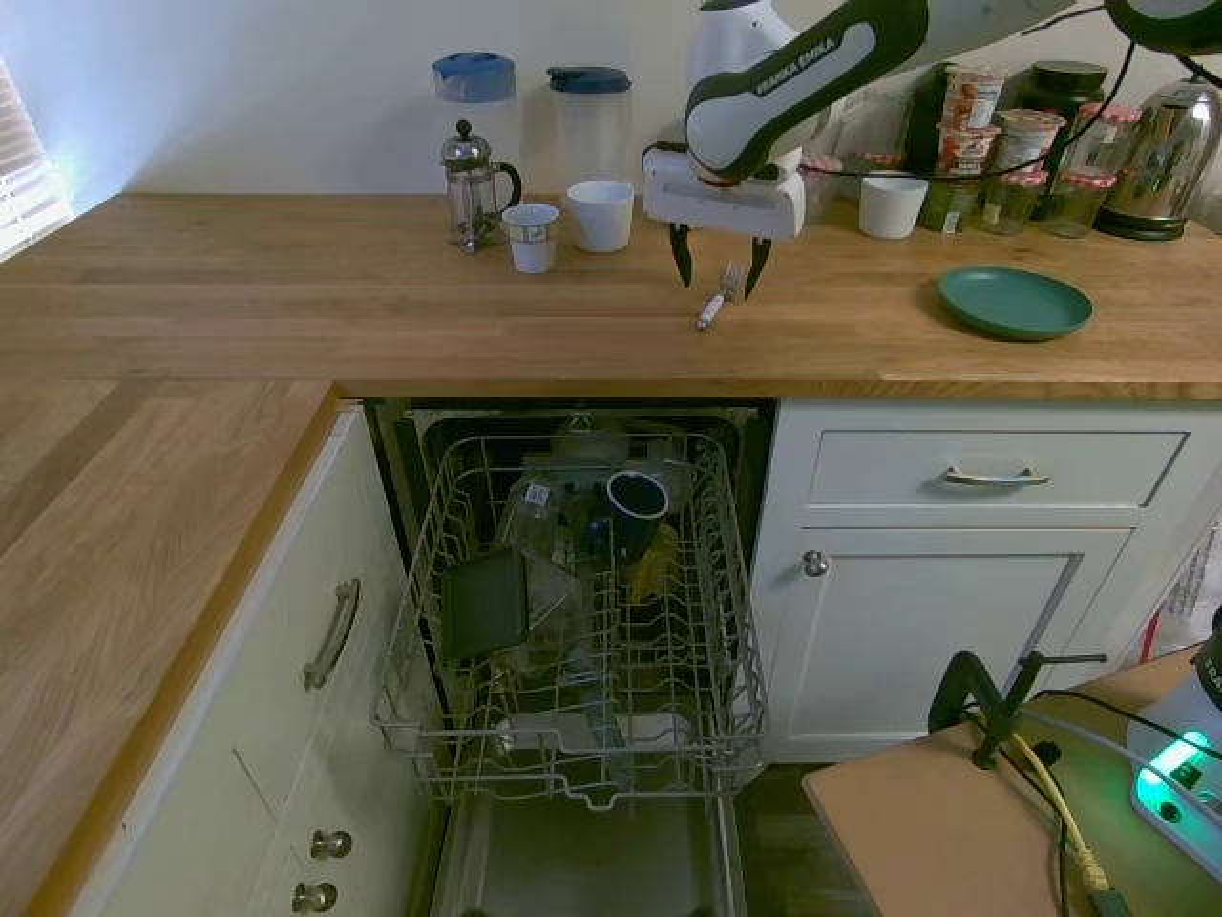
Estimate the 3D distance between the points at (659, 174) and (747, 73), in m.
0.257
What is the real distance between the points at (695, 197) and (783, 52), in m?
0.286
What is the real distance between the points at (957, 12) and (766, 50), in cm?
23.1
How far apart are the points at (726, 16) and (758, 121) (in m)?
0.150
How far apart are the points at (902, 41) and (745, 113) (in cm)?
14.8
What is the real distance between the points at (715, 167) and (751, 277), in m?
0.255
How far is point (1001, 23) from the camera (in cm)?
56.1
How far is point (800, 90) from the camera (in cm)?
64.2
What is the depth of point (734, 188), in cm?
88.3
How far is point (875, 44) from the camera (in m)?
0.585
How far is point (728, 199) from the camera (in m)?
0.905
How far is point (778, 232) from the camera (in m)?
0.903
